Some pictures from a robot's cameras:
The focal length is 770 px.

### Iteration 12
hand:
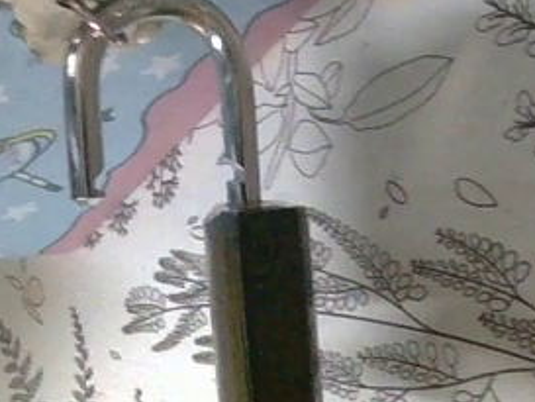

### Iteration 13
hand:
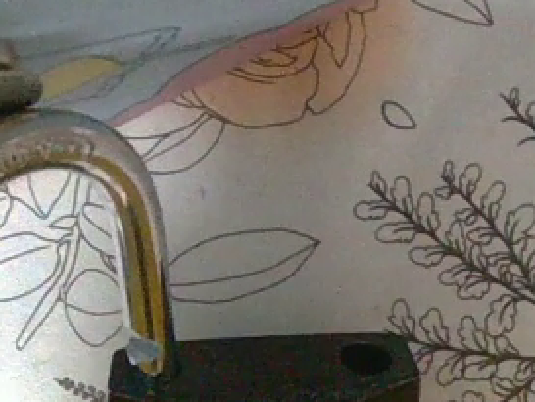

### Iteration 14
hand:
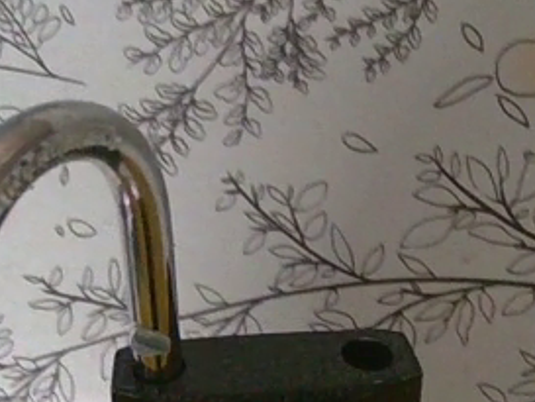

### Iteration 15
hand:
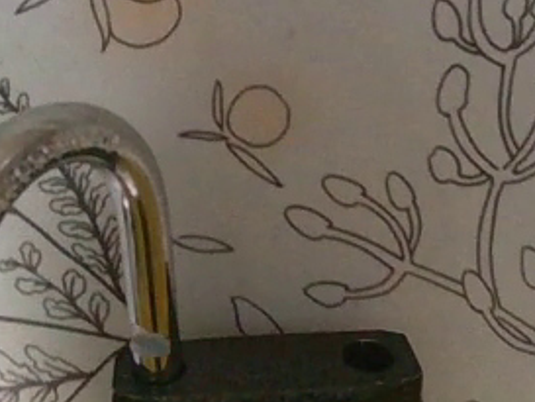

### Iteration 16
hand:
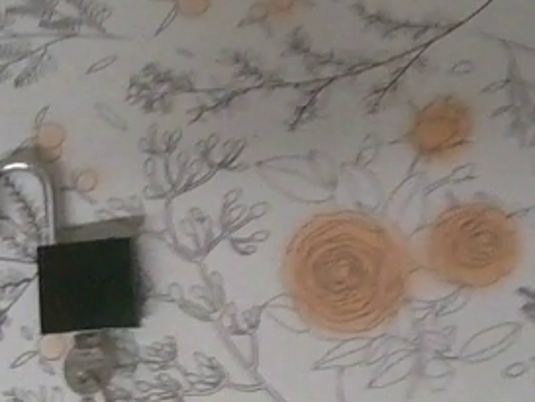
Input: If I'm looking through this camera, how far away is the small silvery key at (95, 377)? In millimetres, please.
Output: Approximately 236 mm
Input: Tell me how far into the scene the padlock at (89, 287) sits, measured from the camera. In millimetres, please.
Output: Approximately 237 mm
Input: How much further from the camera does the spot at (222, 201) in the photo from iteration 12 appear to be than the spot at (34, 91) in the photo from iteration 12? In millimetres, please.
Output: Approximately 30 mm
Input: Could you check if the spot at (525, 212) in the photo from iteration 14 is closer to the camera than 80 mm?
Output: No
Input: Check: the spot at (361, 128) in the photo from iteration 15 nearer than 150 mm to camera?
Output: Yes
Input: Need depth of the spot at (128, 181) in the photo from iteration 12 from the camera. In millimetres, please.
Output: Approximately 158 mm
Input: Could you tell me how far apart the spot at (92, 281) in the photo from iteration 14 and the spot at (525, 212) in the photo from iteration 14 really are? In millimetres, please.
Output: Approximately 73 mm
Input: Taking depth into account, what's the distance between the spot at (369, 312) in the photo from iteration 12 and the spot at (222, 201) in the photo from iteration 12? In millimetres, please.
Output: Approximately 38 mm
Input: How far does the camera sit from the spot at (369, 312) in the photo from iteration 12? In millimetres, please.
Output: Approximately 126 mm
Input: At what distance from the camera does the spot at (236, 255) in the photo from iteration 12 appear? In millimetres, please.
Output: Approximately 94 mm
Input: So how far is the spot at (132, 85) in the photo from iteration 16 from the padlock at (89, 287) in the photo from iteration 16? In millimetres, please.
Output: Approximately 69 mm
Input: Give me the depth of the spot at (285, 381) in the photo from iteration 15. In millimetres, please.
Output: Approximately 80 mm
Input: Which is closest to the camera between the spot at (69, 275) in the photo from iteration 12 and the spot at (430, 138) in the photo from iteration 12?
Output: The spot at (430, 138) in the photo from iteration 12
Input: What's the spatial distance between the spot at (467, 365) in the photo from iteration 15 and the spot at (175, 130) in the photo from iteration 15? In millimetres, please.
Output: Approximately 46 mm
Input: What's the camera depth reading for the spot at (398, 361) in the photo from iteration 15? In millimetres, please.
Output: Approximately 84 mm
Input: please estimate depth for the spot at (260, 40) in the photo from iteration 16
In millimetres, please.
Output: Approximately 256 mm
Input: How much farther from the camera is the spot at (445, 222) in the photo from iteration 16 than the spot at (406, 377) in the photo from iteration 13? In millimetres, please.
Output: 158 mm
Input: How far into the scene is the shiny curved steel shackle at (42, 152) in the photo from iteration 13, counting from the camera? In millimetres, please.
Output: Approximately 65 mm
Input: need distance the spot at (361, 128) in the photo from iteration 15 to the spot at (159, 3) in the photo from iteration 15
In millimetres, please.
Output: Approximately 26 mm
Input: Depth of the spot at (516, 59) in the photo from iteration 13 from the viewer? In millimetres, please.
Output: Approximately 93 mm
